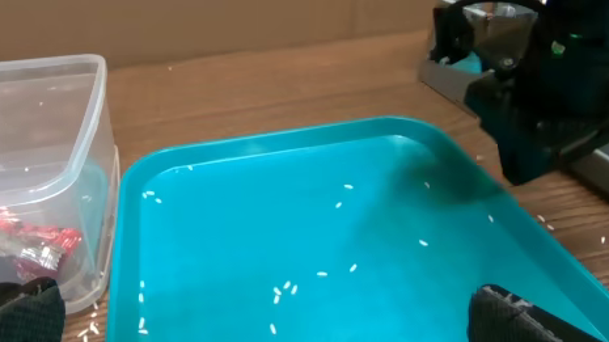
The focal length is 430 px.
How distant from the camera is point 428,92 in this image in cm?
51.8

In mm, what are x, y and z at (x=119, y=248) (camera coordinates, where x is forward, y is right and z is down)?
(286, -128, 53)

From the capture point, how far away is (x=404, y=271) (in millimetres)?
302

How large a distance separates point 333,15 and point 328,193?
0.351 metres

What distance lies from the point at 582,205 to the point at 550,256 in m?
0.086

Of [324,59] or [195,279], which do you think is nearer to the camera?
[195,279]

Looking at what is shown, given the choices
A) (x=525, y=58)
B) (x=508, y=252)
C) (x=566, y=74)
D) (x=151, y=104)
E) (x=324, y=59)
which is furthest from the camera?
(x=324, y=59)

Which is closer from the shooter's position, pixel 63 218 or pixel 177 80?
pixel 63 218

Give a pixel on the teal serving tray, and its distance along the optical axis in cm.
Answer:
(373, 215), 34.4 cm

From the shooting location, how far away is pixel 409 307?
0.280 m

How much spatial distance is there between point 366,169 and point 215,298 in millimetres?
180

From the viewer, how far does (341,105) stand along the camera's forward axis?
487 millimetres

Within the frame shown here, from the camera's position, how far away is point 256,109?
476 millimetres

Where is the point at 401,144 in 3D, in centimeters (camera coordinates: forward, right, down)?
(42.1, 9.3, -2.6)

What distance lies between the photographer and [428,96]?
0.509 metres

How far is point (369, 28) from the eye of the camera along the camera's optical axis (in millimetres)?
646

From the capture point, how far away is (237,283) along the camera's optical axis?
0.287 meters

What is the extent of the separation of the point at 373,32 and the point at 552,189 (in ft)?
1.212
